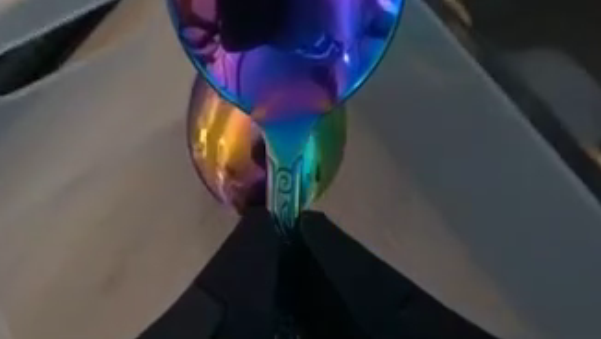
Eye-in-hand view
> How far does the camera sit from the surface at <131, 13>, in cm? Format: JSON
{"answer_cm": 20.1}
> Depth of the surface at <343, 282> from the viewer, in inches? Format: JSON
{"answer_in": 3.1}
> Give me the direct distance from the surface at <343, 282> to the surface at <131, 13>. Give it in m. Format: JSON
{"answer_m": 0.155}
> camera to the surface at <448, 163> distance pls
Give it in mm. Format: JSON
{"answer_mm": 208}
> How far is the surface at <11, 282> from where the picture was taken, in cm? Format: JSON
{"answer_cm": 17.7}
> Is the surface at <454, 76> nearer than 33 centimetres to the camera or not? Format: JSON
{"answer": true}
